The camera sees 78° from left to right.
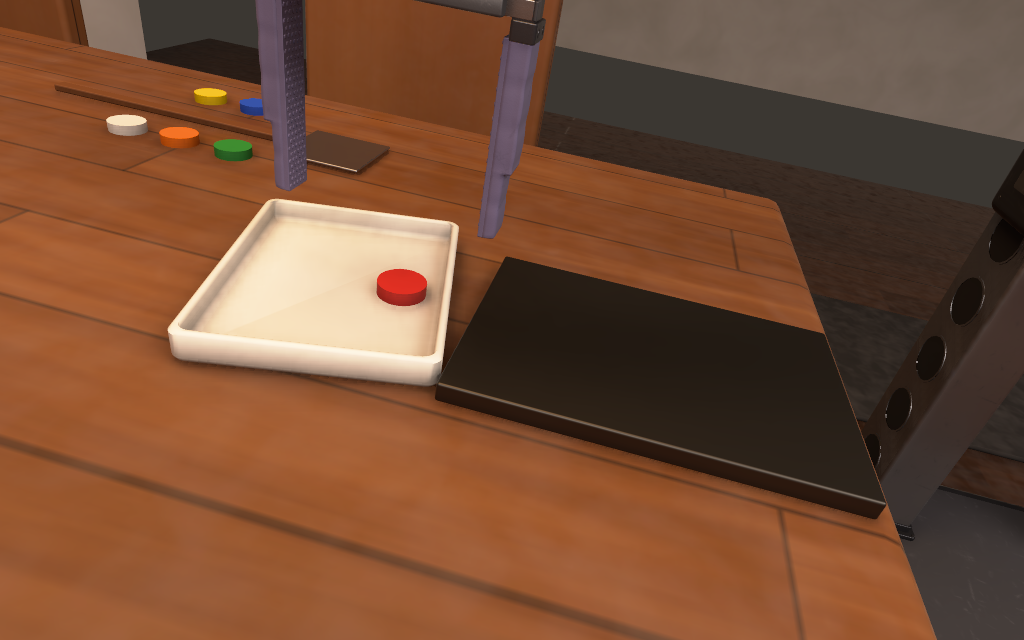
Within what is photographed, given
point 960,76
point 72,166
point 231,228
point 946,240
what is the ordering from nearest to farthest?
point 231,228
point 72,166
point 946,240
point 960,76

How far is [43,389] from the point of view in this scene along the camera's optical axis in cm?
34.1

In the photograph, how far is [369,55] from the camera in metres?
1.01

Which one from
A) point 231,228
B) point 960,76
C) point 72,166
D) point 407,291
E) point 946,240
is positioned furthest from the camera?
point 960,76

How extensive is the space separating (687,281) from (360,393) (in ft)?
1.05

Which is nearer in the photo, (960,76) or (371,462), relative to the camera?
(371,462)

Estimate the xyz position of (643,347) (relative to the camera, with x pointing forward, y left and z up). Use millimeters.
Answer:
(439, -91, -19)

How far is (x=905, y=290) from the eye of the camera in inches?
95.89

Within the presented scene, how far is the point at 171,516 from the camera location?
0.29m

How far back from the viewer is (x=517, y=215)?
2.065ft

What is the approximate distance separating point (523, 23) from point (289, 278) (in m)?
0.24

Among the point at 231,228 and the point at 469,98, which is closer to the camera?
the point at 231,228

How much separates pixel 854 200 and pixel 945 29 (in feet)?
9.83

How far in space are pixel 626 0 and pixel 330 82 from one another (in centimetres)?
517.4

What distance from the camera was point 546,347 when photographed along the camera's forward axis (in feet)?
1.38

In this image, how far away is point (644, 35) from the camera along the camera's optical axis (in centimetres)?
557.5

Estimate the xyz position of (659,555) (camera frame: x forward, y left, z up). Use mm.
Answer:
(312, -73, -116)

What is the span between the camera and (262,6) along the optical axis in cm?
36.1

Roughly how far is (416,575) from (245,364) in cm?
17.2

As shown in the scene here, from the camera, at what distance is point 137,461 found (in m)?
0.31

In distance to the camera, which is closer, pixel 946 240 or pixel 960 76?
pixel 946 240

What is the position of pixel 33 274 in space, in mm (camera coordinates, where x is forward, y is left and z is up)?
(426, 321, 31)

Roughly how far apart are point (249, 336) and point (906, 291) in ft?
8.65
